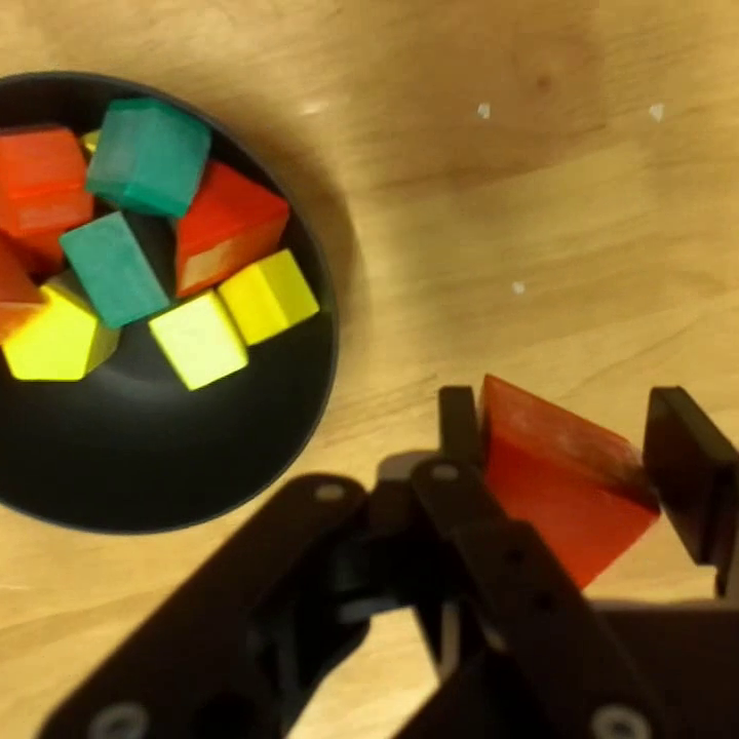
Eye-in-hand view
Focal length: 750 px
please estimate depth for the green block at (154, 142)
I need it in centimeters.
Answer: 25.1 centimeters
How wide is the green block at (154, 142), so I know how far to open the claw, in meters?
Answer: 0.037 meters
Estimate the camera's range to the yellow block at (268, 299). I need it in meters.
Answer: 0.293 meters
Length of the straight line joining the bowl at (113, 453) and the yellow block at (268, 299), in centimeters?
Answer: 10.8 centimeters
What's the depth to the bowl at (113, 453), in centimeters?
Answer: 33.3 centimeters
